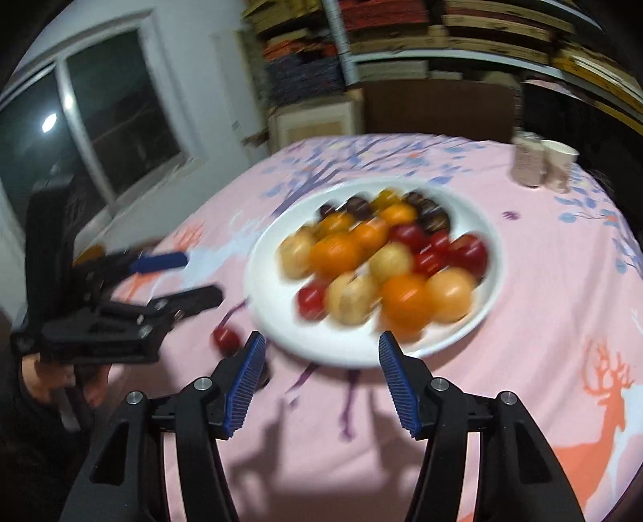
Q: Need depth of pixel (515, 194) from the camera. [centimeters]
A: 29.6 cm
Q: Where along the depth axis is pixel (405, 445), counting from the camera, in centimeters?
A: 12.8 cm
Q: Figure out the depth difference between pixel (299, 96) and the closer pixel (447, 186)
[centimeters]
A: 99.9 cm
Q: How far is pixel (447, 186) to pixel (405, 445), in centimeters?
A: 36.0 cm
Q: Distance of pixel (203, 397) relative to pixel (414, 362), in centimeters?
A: 8.0 cm
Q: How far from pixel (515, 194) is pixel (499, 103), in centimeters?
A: 98.3 cm
